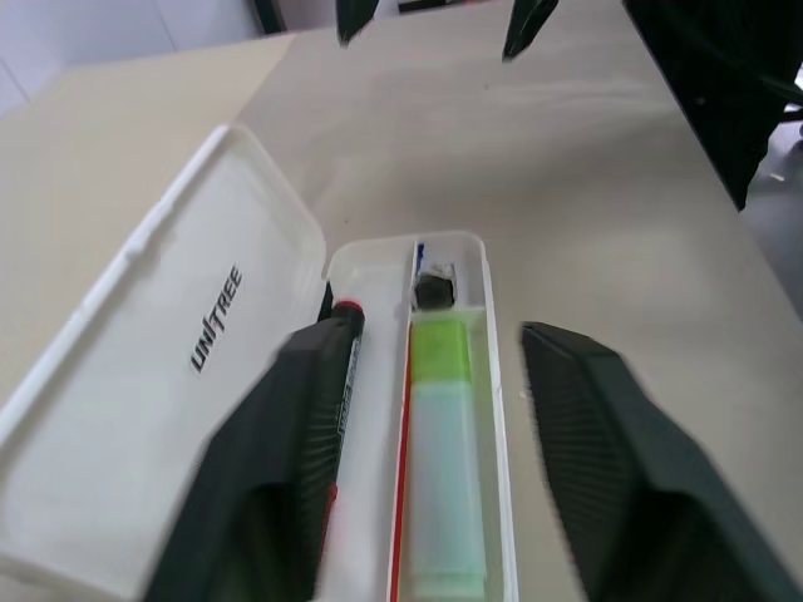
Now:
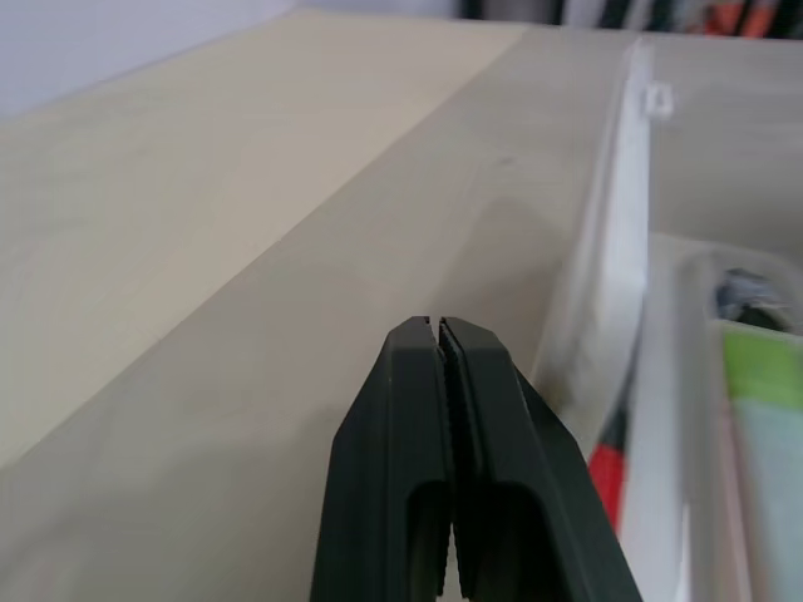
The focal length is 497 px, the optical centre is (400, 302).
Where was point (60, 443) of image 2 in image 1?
out of view
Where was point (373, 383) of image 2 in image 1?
on the gripper
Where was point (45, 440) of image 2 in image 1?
out of view
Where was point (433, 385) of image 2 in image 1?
on the gripper
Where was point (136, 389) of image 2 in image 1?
out of view
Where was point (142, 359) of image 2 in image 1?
out of view
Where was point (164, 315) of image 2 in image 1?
out of view
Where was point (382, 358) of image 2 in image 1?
on the gripper
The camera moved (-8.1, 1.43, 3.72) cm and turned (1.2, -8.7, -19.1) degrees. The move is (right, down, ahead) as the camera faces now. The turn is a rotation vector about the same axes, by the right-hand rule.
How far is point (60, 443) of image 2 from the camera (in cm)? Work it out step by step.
Match in image 1: out of view, so can't triangulate
Estimated depth ≈ 17.6 cm
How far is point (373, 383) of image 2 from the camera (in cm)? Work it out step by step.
Match in image 1: it moves with the camera, so can't triangulate
Estimated depth ≈ 7.3 cm
